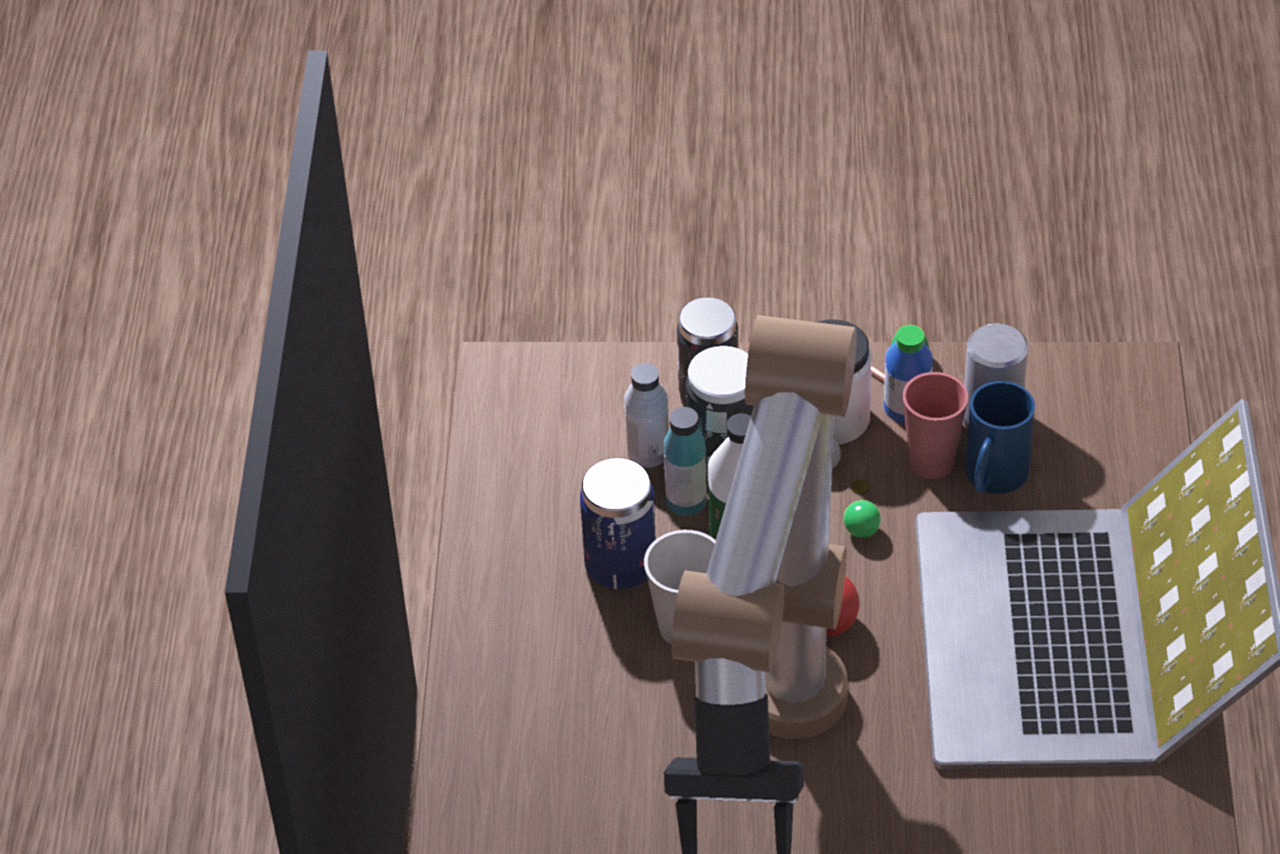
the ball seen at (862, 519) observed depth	3.29 metres
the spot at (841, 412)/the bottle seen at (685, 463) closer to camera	The spot at (841, 412)
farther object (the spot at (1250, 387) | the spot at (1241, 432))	The spot at (1250, 387)
